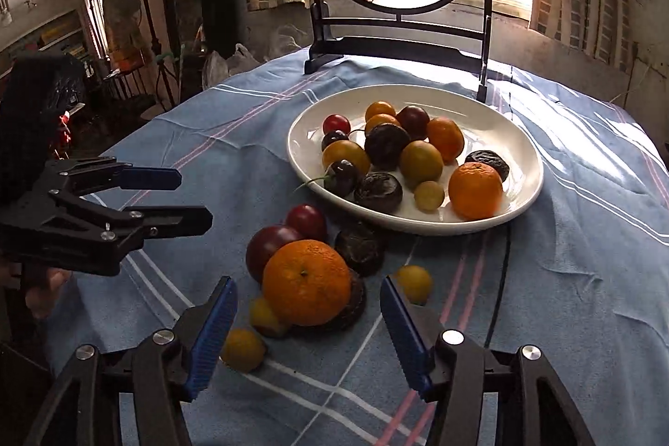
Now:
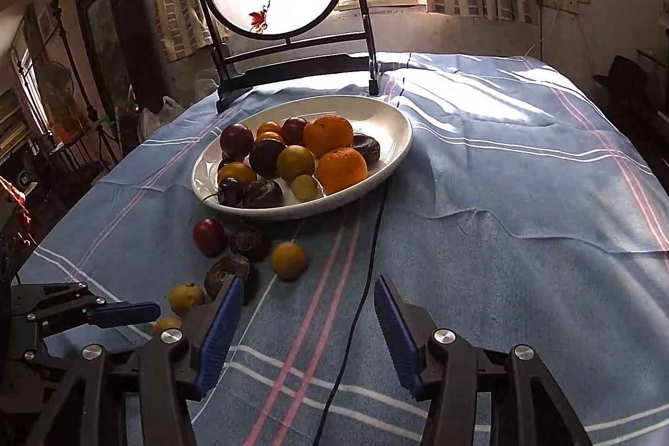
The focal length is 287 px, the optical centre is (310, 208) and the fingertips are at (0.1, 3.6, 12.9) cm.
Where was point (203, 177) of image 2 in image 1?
[301, 147]
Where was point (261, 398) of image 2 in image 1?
out of view
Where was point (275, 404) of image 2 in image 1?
out of view
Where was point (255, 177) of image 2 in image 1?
[369, 166]
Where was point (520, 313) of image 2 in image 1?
[608, 395]
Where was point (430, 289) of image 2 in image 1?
[544, 352]
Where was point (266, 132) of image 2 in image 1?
[382, 114]
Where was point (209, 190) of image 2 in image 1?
[310, 166]
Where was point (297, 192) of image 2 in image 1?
[422, 200]
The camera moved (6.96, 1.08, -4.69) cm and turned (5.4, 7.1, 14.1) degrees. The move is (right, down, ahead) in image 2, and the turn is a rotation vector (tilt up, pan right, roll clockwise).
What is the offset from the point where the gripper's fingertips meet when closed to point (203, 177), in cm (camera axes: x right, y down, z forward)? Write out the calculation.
Match in image 1: (301, 147)
Lens distortion: too large to triangulate
Depth ~ 31.8 cm
Right of the camera ~ -12.4 cm
Down from the camera ~ -3.6 cm
From the fingertips = (right, down, depth) - fingertips = (-12.4, -3.6, 31.8) - (0.1, 3.6, 12.9) = (-12.5, -7.2, 18.9) cm
Between the fingers? no
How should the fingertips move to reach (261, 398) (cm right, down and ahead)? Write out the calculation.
Match in image 1: out of view, so can't triangulate
Depth ~ 13.8 cm
Right of the camera ~ -2.8 cm
Down from the camera ~ 11.0 cm
From the fingertips = (right, down, depth) - fingertips = (-2.8, 11.0, 13.8) - (0.1, 3.6, 12.9) = (-2.9, 7.4, 0.9) cm
Between the fingers? no
